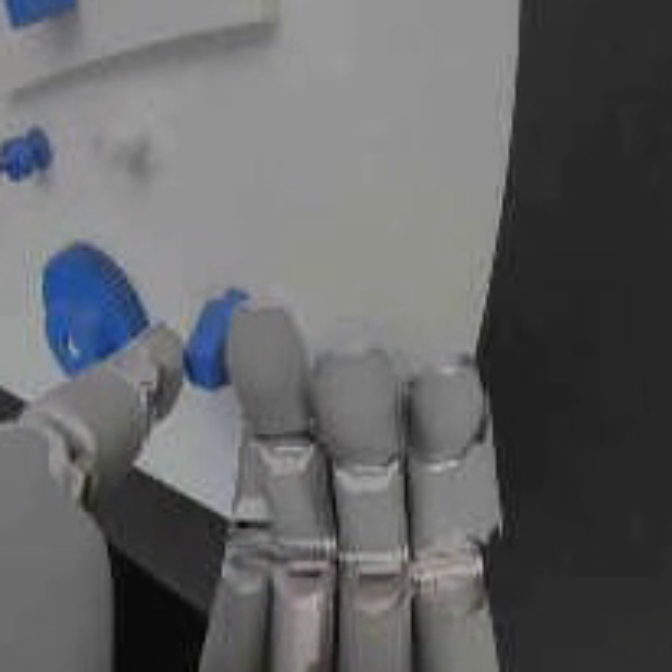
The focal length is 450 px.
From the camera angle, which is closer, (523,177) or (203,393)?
(523,177)

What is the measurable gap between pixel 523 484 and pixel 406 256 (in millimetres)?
71

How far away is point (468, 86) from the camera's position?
0.303ft

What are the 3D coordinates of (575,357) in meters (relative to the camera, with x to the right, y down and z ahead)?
(0.063, 0.002, 0.113)

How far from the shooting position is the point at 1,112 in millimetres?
140

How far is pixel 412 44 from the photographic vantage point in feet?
0.303

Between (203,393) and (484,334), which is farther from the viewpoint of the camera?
(203,393)

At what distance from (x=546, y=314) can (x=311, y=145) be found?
67 mm

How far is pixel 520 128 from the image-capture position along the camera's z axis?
0.322ft

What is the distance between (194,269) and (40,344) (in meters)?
0.135

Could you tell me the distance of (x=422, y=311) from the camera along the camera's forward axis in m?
0.121

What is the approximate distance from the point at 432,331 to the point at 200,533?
185 mm

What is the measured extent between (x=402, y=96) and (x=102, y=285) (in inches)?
4.32

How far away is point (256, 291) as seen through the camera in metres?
0.138

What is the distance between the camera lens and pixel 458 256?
110mm

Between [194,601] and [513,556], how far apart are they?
0.250m

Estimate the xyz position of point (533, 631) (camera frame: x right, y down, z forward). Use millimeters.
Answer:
(85, 87, 159)

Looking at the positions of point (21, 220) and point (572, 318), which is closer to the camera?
point (572, 318)

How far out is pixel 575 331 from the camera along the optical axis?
0.110 meters

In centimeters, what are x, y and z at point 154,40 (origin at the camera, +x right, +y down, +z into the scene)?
(-4.1, -6.3, 10.1)

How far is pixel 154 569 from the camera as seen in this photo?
0.304m
